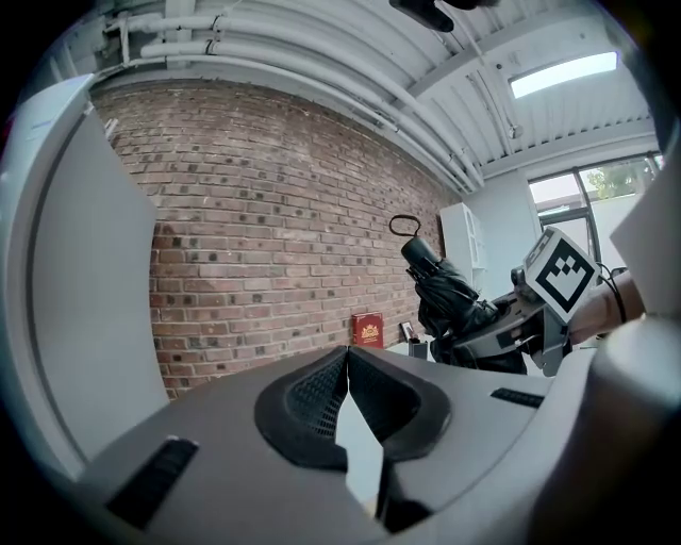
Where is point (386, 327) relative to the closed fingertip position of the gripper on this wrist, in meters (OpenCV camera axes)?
(0.287, 0.327, 0.925)

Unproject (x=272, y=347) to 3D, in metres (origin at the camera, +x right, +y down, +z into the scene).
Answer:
(-0.312, 0.342, 0.647)

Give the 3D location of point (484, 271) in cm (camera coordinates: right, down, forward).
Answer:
(182.0, 1.2, 168.2)

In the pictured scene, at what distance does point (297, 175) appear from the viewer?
76.8 cm

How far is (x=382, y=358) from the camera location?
8.8 cm

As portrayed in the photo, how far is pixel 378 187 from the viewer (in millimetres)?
1101

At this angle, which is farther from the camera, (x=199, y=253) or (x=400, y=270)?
(x=400, y=270)

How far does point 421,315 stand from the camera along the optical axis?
8.36 inches

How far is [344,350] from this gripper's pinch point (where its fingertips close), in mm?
12

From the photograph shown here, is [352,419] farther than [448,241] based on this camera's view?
No

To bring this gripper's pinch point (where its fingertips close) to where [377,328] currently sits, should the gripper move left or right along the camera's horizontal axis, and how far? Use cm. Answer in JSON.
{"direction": "right", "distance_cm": 18.8}

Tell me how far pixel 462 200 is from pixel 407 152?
5.463 ft

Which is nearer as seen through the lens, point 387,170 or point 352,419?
point 352,419

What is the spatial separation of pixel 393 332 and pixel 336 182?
105.8cm

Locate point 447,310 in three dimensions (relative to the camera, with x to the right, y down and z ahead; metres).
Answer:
(0.131, 0.049, 0.179)

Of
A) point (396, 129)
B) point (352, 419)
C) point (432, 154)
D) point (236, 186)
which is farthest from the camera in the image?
point (432, 154)

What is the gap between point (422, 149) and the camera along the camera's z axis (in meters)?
1.34

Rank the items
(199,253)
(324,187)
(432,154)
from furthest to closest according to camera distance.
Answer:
(432,154) → (324,187) → (199,253)

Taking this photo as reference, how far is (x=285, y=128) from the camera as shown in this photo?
736 millimetres

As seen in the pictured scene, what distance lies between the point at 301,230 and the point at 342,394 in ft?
2.48

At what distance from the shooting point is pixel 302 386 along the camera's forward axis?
0.07 metres

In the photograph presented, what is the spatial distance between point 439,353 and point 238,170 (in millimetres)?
944

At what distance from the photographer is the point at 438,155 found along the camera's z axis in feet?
4.64

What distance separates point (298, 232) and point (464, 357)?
0.76 m

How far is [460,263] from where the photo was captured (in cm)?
138.4

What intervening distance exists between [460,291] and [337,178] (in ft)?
3.15

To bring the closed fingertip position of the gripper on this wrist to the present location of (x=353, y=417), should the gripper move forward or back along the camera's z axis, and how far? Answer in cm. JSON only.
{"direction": "forward", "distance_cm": 32.2}
